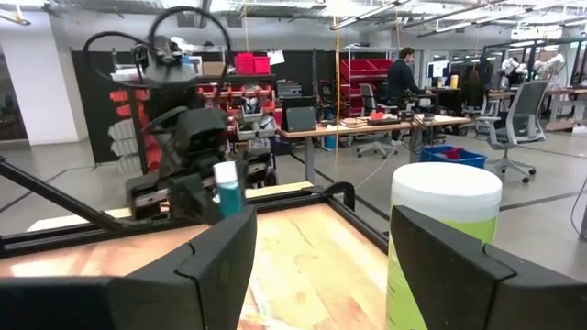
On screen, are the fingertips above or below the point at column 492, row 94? Below
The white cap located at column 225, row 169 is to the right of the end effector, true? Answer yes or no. No
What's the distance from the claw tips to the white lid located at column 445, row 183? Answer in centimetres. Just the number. 23.2
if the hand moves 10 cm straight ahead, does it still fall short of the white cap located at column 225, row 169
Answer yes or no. Yes
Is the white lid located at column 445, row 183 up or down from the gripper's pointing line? down
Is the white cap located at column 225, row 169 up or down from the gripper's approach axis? down
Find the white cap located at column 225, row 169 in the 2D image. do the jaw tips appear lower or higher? Lower
